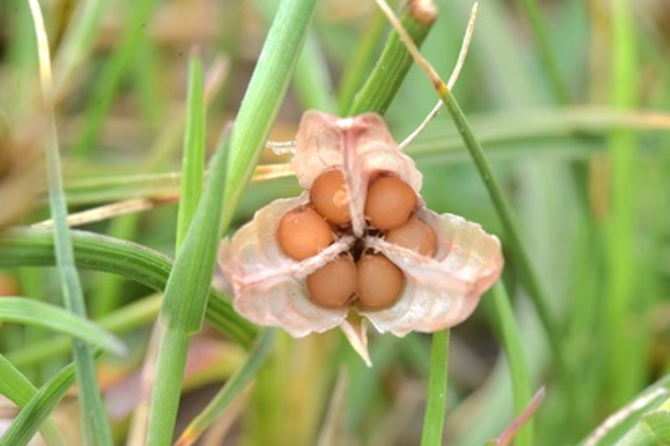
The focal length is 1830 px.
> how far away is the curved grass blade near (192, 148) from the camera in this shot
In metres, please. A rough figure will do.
Somewhere near 0.07 metres.
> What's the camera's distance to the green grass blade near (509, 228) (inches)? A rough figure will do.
3 inches from the camera.
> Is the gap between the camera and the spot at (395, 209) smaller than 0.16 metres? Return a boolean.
true
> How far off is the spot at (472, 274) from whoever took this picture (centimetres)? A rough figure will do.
Estimated at 7 centimetres.
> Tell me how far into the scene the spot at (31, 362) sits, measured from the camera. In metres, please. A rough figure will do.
It's roughly 0.09 metres from the lens.
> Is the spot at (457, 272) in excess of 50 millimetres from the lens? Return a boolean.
true
